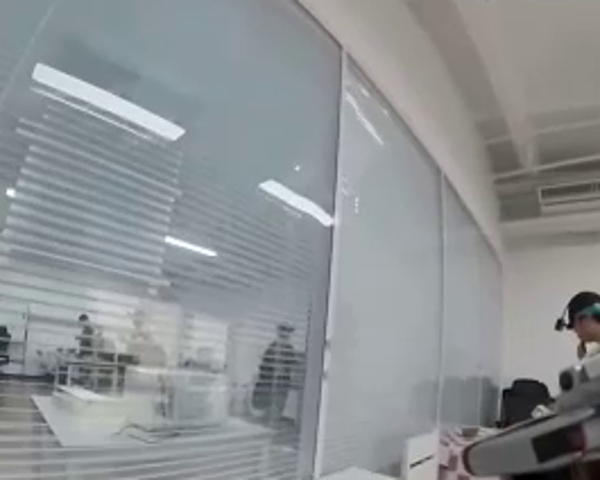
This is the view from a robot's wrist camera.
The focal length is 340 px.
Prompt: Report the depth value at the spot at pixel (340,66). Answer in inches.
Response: 53.4 inches, roughly.

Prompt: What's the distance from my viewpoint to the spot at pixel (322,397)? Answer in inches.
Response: Somewhere near 36.6 inches.

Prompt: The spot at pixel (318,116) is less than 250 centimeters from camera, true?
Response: yes

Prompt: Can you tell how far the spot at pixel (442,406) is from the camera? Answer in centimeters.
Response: 172.5 centimeters or so.

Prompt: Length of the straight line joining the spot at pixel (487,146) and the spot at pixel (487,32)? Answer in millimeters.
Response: Best guess: 1389 millimeters.

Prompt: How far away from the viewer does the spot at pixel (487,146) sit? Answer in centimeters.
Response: Maybe 335.9 centimeters.

